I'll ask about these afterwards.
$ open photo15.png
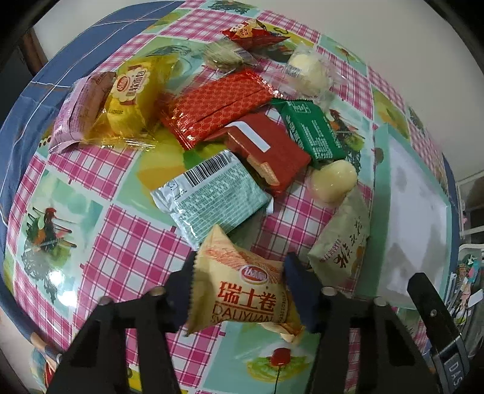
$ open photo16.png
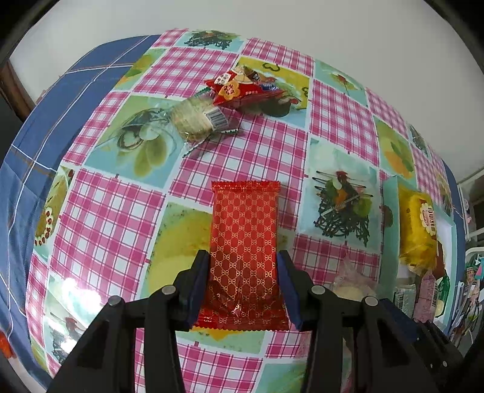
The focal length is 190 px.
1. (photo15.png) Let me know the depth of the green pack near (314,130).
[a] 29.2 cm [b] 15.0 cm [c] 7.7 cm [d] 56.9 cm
b
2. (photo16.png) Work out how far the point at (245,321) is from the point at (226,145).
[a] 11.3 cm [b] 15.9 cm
b
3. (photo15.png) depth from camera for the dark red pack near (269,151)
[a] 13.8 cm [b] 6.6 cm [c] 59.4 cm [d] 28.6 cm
a
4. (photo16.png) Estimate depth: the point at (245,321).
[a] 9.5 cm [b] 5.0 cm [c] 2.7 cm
a
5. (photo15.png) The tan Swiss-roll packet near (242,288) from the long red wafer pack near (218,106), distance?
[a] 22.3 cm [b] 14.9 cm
b
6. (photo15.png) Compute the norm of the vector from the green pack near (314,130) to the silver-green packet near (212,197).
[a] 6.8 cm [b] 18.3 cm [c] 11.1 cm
c
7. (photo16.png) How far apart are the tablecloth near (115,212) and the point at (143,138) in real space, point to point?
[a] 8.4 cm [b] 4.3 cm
a
